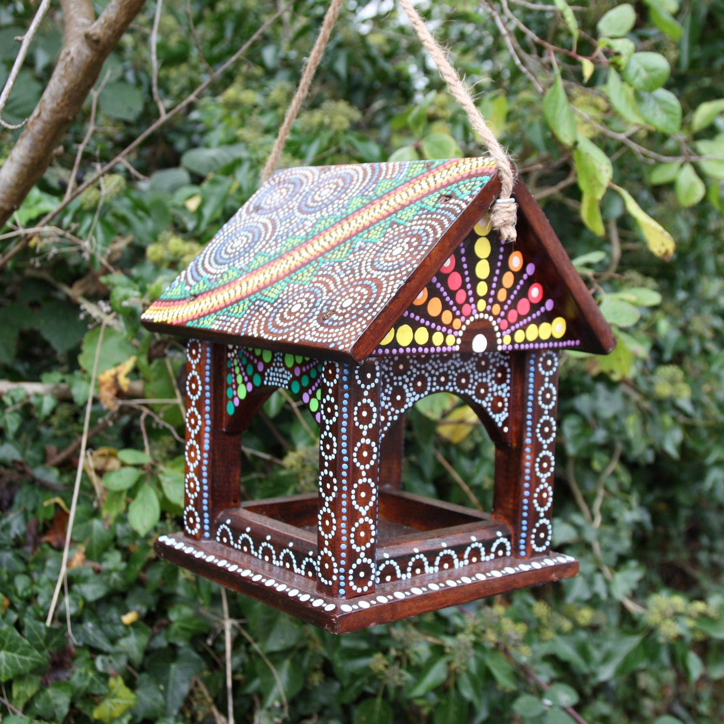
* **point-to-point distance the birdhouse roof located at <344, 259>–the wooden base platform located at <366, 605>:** 19.3 cm
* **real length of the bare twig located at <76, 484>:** 22.8 cm
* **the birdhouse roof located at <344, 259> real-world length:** 24.1 cm
